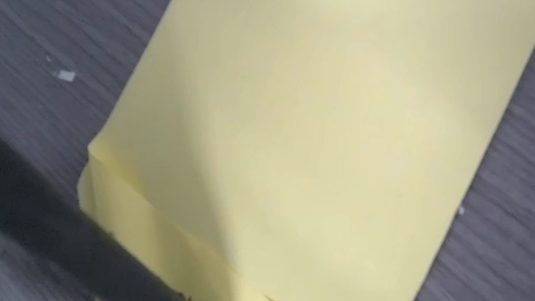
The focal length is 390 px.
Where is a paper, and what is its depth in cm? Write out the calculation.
Location: (287, 149)
Opposite edges: (97, 136), (418, 288)
Apparent size = sqrt((418 - 97)^2 + (288 - 136)^2) = 355 px
Actual size: about 9.9 cm
Distance from the camera = focal length * actual size / apparent size = 390 * 9.9 / 355 = 10.9 cm
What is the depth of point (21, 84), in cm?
12.3
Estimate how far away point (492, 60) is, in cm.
10.1
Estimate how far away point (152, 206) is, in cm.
11.0
